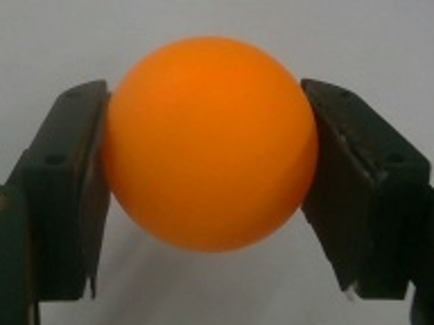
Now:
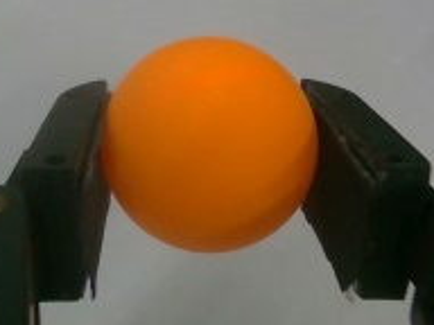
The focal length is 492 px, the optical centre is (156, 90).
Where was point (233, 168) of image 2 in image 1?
moved
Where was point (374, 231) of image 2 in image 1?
on the gripper
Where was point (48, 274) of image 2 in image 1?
on the gripper
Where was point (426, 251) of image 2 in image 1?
on the gripper
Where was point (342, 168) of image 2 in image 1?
on the gripper
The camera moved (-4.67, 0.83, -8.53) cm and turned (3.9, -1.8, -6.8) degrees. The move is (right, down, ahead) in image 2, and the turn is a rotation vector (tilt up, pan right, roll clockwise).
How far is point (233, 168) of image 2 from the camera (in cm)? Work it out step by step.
In image 1: it moved, so can't triangulate
Depth: about 7.0 cm
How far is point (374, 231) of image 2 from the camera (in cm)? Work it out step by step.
In image 1: it moves with the camera, so can't triangulate
Depth: about 6.5 cm
